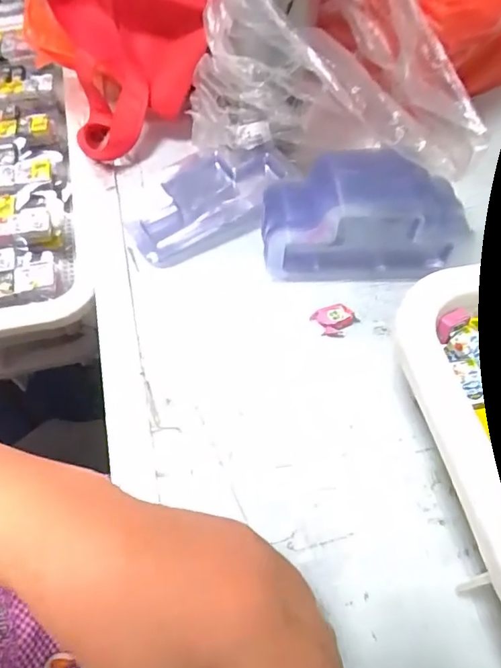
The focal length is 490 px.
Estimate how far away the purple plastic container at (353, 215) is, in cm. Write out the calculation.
Endpoints: (261, 225), (466, 217)
Real size ≈ 14.2 cm
Apparent size = √((466 − 261)² + (225 − 217)²) = 205 px
Distance = focal length × real size ÷ apparent size = 490 × 14.2 ÷ 205 = 33.9 cm
